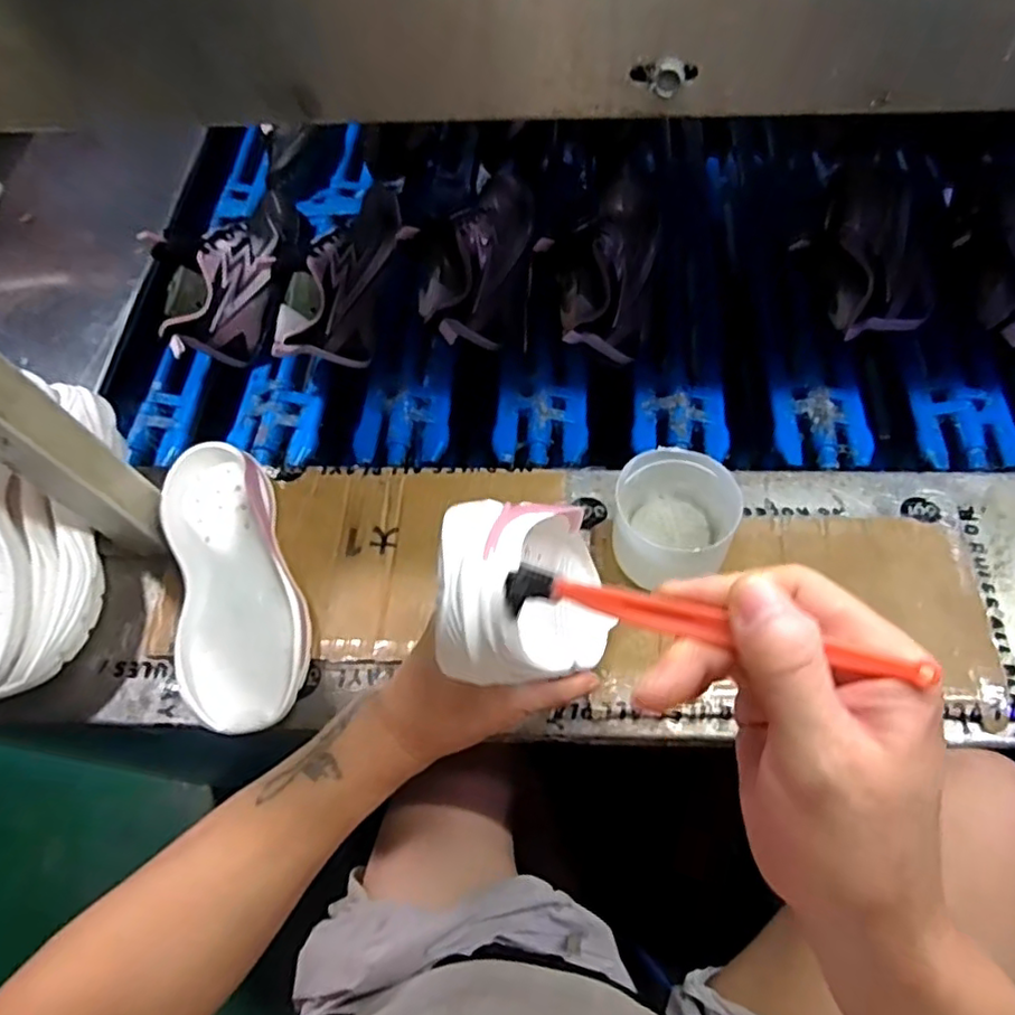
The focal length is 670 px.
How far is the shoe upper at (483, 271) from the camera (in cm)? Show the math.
Opposite edges: (506, 168), (486, 350)
Physical size ~ 20.2 cm
Apparent size = sqrt((506 - 486)**2 + (350 - 168)**2) = 183 px
Distance from the camera = focal length * physical size / apparent size = 670 * 20.2 / 183 = 74.0 cm
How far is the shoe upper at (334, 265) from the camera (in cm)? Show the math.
Opposite edges: (378, 183), (319, 359)
Physical size ~ 20.3 cm
Apparent size = sqrt((378 - 319)**2 + (359 - 183)**2) = 186 px
Distance from the camera = focal length * physical size / apparent size = 670 * 20.3 / 186 = 73.1 cm
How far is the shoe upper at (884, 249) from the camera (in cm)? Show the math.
Opposite edges: (868, 158), (882, 332)
Physical size ~ 18.6 cm
Apparent size = sqrt((882 - 868)**2 + (332 - 158)**2) = 175 px
Distance from the camera = focal length * physical size / apparent size = 670 * 18.6 / 175 = 71.2 cm
